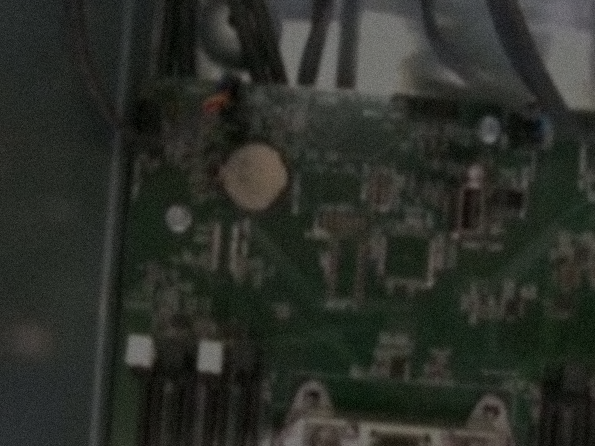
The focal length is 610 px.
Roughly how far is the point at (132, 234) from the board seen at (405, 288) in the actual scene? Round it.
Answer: 9 cm
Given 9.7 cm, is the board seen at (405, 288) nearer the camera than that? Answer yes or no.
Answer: No
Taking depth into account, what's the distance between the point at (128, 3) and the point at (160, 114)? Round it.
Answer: 3 cm
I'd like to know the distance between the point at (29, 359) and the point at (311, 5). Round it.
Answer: 14 cm
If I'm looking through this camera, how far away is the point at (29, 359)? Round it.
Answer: 15 cm
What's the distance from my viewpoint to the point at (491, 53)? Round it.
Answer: 20 cm
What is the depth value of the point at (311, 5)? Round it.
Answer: 22 cm
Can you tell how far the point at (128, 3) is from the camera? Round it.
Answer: 19 cm
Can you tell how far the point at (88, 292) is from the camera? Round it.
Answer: 18 cm
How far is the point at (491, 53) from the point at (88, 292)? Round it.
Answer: 15 cm
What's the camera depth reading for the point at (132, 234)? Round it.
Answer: 20 cm
